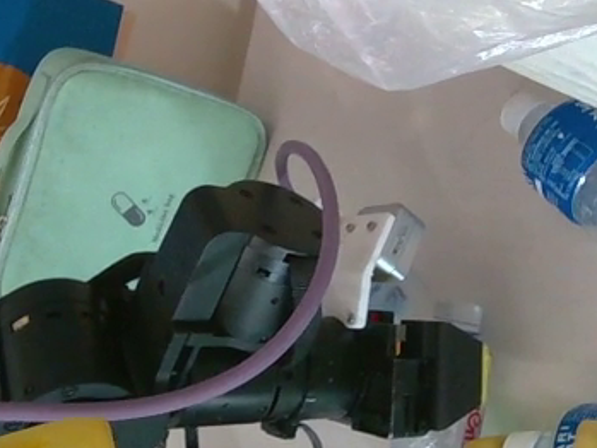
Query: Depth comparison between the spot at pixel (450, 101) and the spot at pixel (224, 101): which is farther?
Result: the spot at pixel (224, 101)
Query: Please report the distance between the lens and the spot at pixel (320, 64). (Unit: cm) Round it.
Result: 67 cm
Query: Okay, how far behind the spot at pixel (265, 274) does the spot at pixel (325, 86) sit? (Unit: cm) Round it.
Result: 37 cm
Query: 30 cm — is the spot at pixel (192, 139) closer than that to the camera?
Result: no
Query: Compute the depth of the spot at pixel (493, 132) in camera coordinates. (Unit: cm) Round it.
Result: 48 cm
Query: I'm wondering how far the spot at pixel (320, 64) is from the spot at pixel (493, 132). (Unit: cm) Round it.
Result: 24 cm
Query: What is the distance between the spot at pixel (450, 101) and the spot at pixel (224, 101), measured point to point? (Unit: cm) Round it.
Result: 24 cm
